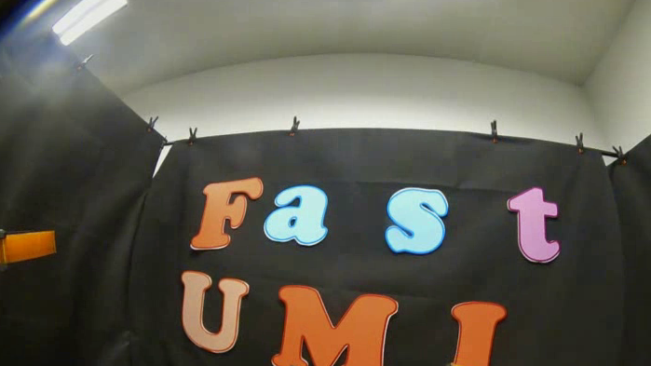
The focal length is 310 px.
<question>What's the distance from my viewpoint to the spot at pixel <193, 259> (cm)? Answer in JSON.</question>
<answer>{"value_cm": 80.2}</answer>
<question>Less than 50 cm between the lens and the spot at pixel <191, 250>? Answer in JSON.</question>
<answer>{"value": false}</answer>
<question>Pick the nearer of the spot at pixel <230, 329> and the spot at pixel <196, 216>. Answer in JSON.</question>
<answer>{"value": "spot at pixel <230, 329>"}</answer>
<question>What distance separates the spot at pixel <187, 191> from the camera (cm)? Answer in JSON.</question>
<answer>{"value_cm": 91.4}</answer>
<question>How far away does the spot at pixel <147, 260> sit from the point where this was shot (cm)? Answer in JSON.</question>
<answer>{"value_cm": 78.0}</answer>
